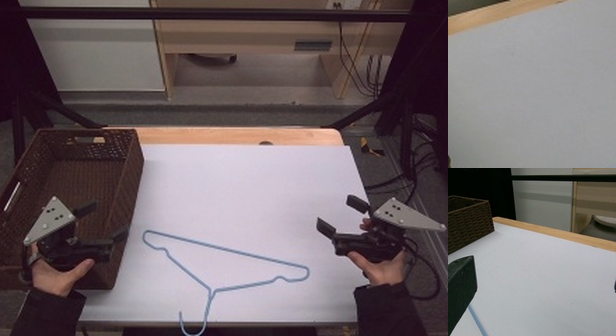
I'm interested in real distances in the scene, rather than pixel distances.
**Question:** Say how far pixel (589, 27) is from pixel (570, 30).
**Answer:** Around 3.6cm.

**Question:** From the camera, how far is pixel (553, 13)?
**Answer:** Around 53.5cm.

**Question:** How much more depth does pixel (458, 91) have than pixel (458, 146)?
**Answer:** Around 6.3cm.

**Question:** What's the depth of pixel (578, 84) in this frame?
**Answer:** Around 38.9cm.

**Question:** Looking at this photo, would you say pixel (539, 166) is nearer to the camera than pixel (589, 27)? (Y/N)
**Answer:** Y.

